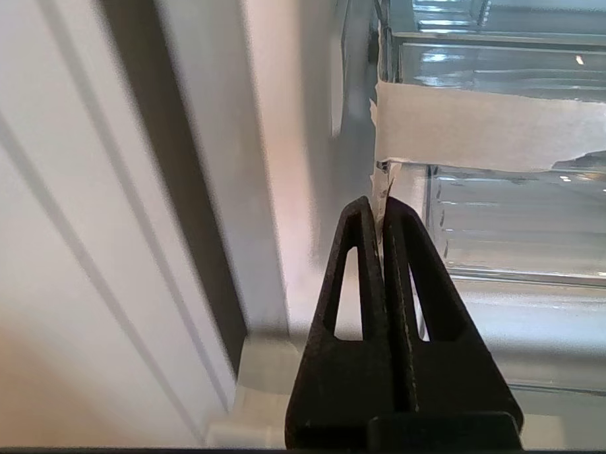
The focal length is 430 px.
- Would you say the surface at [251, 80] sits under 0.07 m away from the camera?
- No
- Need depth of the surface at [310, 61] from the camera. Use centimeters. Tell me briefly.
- In this image, the depth of the surface at [310, 61] is roughly 14.7 cm.
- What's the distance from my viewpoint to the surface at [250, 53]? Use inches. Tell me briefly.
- Along the camera's viewing axis, the surface at [250, 53] is 5.4 in out.
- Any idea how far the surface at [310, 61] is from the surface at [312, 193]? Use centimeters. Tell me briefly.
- The real-world distance between the surface at [310, 61] and the surface at [312, 193] is approximately 5.5 cm.
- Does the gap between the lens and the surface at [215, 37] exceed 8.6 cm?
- Yes
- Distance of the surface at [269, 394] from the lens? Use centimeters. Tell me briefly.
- In this image, the depth of the surface at [269, 394] is roughly 22.9 cm.
